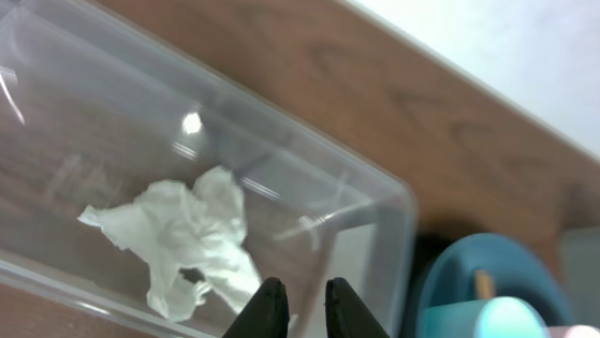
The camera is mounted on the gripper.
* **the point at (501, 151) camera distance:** 0.459 metres
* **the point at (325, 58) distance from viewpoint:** 0.374 metres
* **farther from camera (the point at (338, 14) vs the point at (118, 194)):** the point at (338, 14)
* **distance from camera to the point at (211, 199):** 0.252 metres
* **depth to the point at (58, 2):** 0.271 metres
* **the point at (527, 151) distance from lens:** 0.485 metres
